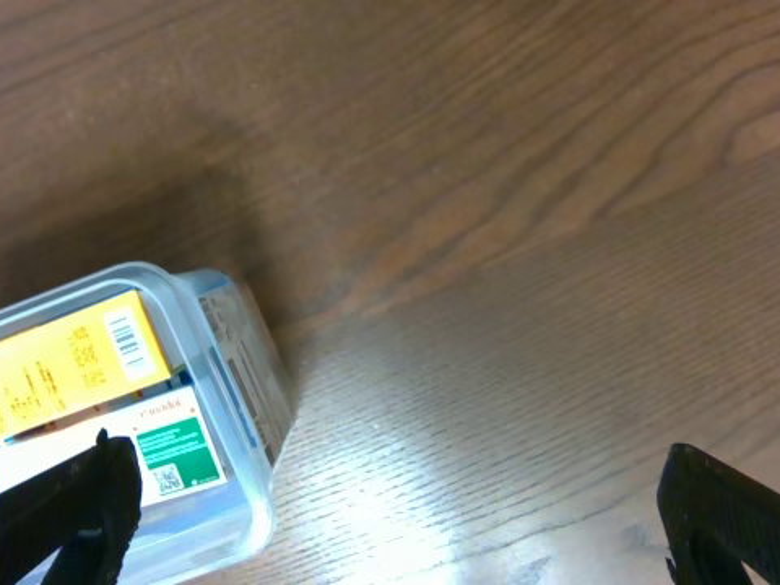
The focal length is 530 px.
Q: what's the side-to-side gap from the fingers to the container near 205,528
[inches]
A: left by 3.8 in
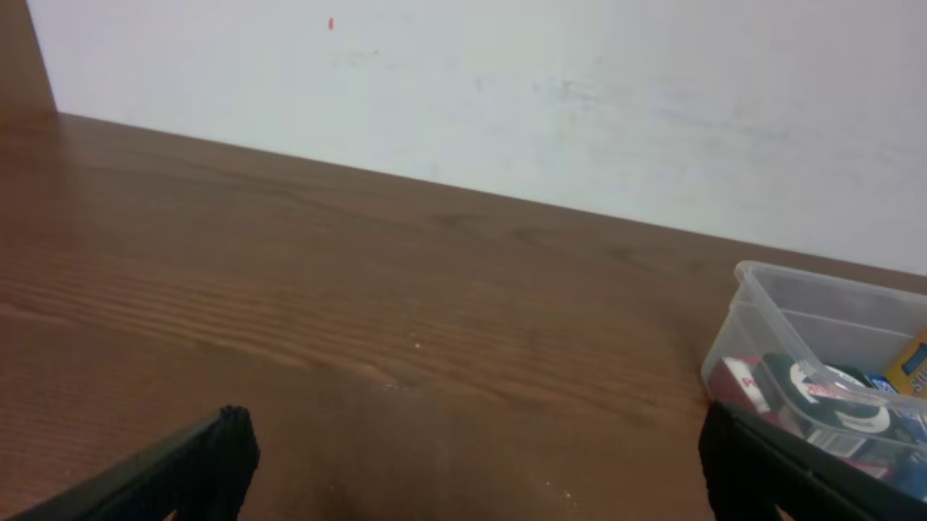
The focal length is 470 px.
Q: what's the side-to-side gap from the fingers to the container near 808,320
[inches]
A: right by 10.4 in
